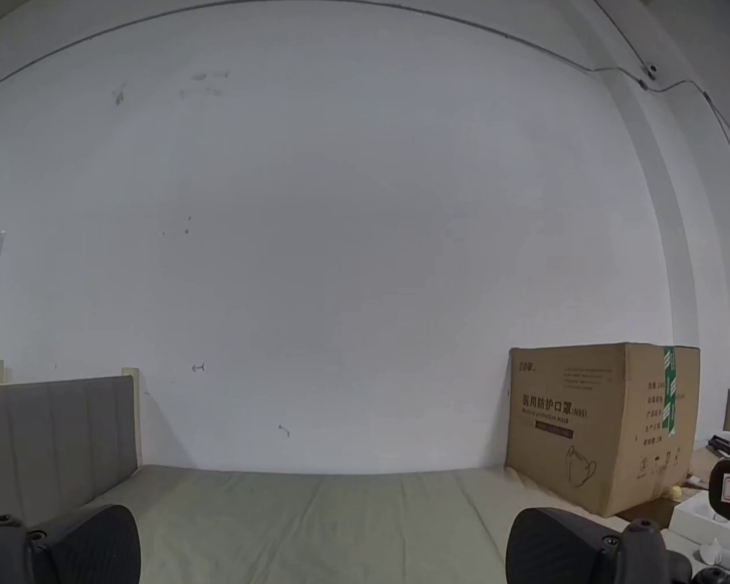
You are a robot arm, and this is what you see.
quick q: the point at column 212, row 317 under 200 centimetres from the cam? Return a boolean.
true
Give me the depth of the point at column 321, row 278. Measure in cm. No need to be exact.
124 centimetres
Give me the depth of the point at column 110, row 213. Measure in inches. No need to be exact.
45 inches
